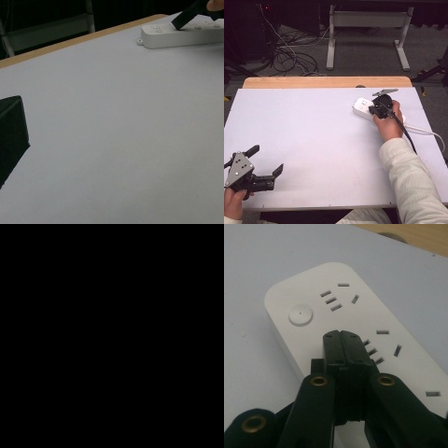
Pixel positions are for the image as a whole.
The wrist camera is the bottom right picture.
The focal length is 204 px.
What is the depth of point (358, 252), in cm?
19.6
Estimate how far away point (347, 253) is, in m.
0.196
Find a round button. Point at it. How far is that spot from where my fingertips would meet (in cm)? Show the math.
Where the fingertips would meet: at (333, 347), depth ≈ 11.2 cm
Round button: at (300, 314), depth ≈ 12.2 cm
Forward = object depth - fingertip depth = 12.2 - 11.2 = 1.0 cm
Right of the fingertips ≈ -1.8 cm
Down from the fingertips ≈ -2.0 cm
Distance = √(forward² + right² + down²) = √(1.0² + (-1.8)² + (-2.0)²) = 2.9 cm
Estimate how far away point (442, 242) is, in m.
0.234
